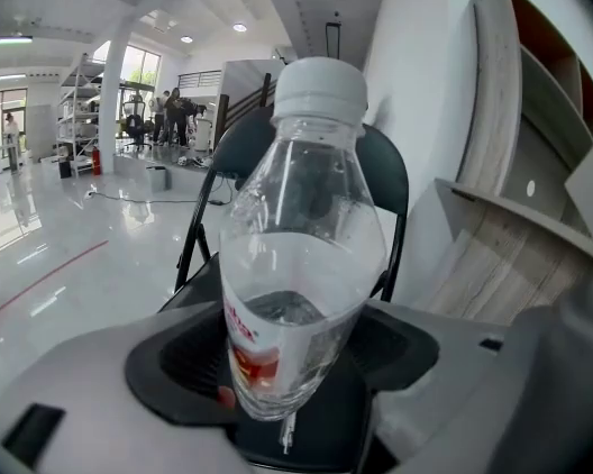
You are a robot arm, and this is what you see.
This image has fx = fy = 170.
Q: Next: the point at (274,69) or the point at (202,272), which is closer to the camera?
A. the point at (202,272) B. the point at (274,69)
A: A. the point at (202,272)
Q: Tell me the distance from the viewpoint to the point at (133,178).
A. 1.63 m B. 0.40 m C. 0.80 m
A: A. 1.63 m
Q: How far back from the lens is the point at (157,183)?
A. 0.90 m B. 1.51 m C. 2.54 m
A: B. 1.51 m
